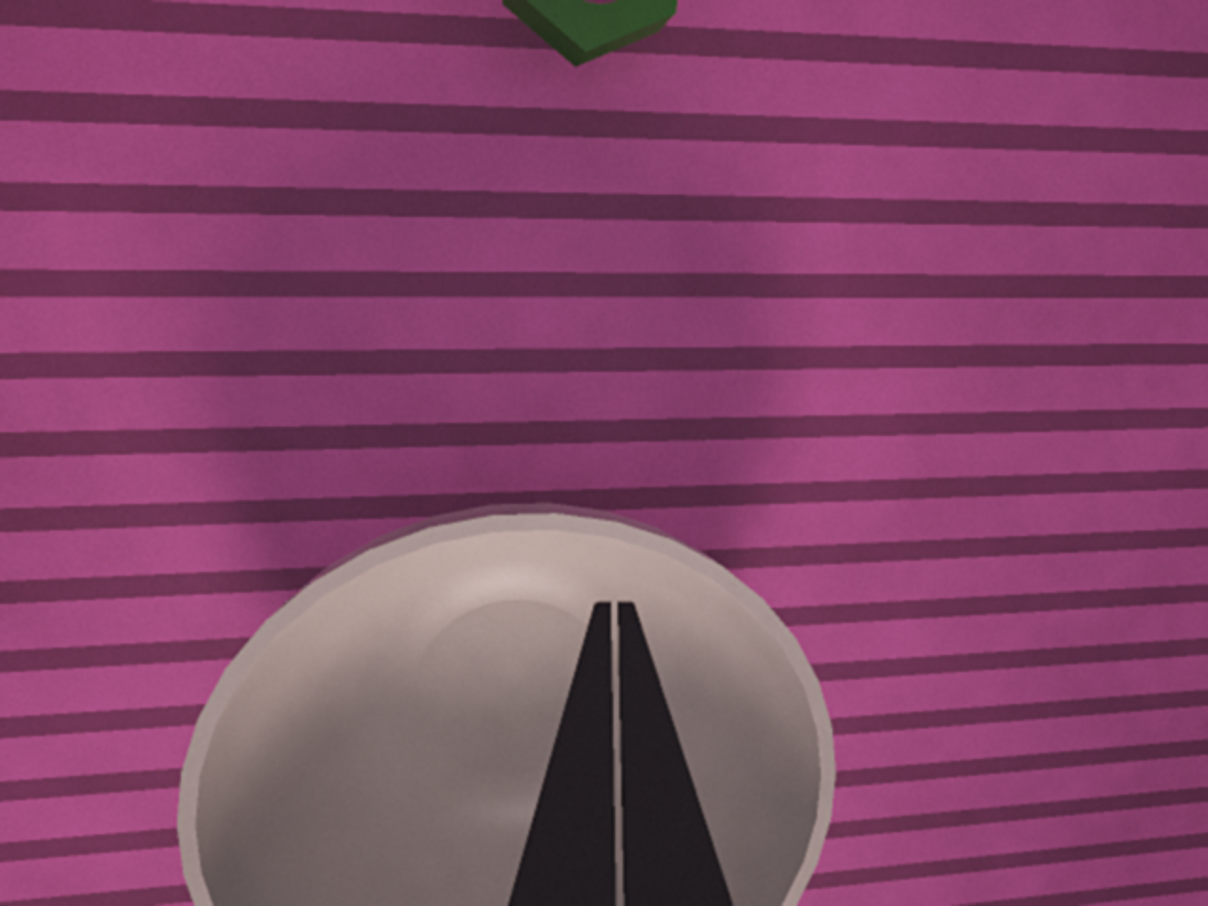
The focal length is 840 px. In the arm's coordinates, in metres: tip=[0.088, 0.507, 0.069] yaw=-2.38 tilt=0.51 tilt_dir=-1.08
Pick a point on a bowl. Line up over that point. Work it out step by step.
Bowl: pixel (465, 712)
Where the gripper would land: (581, 528)
Error right in the image ≈ -0.027 m
Error up in the image ≈ -0.053 m
Image right, in the arm's axes = (cos(yaw), sin(yaw)) = (cos(-2.38), sin(-2.38)) = (-0.724, -0.690)
Image up, in the arm's axes = (-sin(yaw), cos(yaw)) = (0.690, -0.724)
Move = error right × image right + error up × image up = -0.027 × (-0.724, -0.690) + (-0.053) × (0.690, -0.724) = (-0.017, 0.057) m
New position = tip + move = (0.088, 0.507) + (-0.017, 0.057) = (0.071, 0.564) m
Length of the move = √((-0.017)² + 0.057²) = 0.059 m
Already lined up (within 0.02 m)? 0.059 ≥ 0.02, so no
